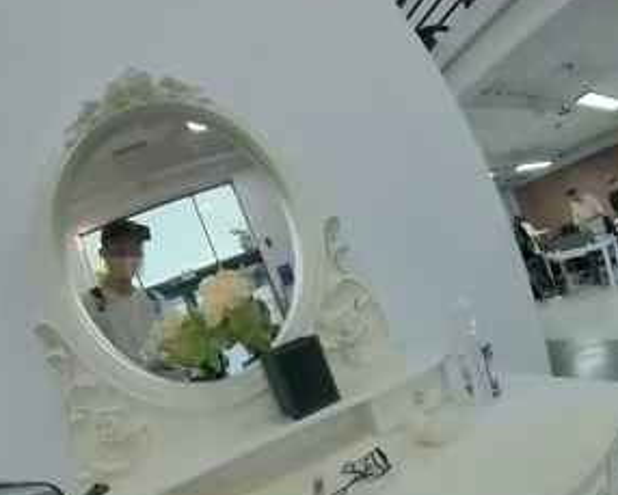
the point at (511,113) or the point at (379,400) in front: The point at (379,400).
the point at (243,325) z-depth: 49.3 centimeters.
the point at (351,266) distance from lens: 68.2 centimeters.
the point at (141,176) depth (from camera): 65.8 centimeters.
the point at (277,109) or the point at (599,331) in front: The point at (277,109).
